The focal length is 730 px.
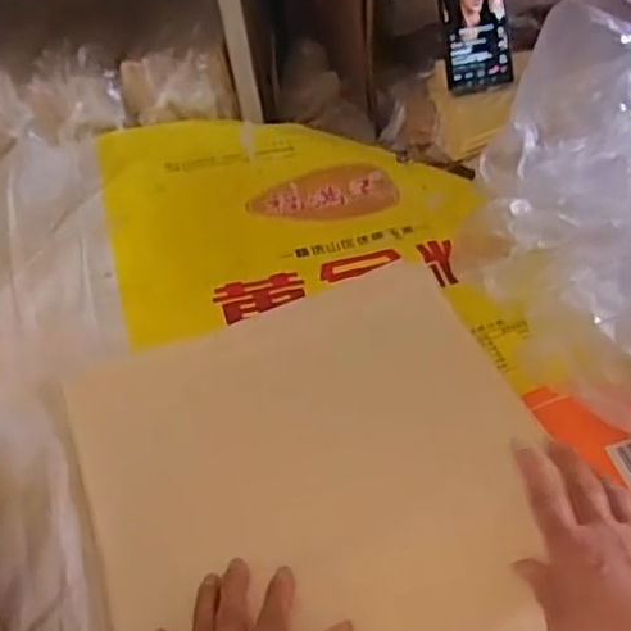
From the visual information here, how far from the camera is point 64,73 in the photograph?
0.905 meters

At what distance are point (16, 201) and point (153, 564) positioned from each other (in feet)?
1.489

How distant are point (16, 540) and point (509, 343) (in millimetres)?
407

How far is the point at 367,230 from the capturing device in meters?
0.764

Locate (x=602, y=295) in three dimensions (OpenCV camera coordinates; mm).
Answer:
(220, -16, 543)

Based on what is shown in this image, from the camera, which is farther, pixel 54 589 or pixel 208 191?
pixel 208 191

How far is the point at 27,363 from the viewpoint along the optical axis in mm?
648

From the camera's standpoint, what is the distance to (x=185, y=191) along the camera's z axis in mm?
824

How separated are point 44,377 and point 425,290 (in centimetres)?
33.0

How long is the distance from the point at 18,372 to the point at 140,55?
0.450 m

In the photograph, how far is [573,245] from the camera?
538 mm

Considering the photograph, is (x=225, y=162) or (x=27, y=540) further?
(x=225, y=162)

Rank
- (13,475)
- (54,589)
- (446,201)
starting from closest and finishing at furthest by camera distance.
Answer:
(54,589)
(13,475)
(446,201)

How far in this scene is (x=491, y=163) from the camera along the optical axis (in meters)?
0.618

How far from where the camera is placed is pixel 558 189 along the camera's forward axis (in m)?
0.558

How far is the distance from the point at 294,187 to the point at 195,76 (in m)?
0.195

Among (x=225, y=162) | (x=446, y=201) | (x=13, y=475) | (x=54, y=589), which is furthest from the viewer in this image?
(x=225, y=162)

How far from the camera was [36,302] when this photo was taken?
695 mm

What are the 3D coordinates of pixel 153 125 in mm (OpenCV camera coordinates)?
(-186, -220, 927)

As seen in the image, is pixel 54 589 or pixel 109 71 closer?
pixel 54 589

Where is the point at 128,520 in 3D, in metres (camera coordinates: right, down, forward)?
(-0.134, 0.150, 0.536)

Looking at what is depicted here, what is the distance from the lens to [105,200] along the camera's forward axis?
2.673 feet

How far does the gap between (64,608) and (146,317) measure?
27.0 centimetres
